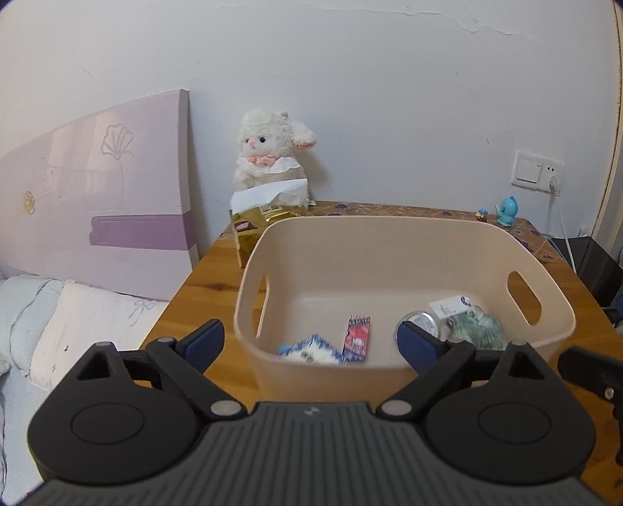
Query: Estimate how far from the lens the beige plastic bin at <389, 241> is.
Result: 13.6 inches
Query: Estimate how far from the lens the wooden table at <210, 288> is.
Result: 16.5 inches
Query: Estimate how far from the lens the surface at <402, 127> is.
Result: 22.4 inches
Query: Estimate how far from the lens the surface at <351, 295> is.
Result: 15.3 inches
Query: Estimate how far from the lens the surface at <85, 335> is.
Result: 25.5 inches
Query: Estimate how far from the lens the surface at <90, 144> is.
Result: 23.5 inches
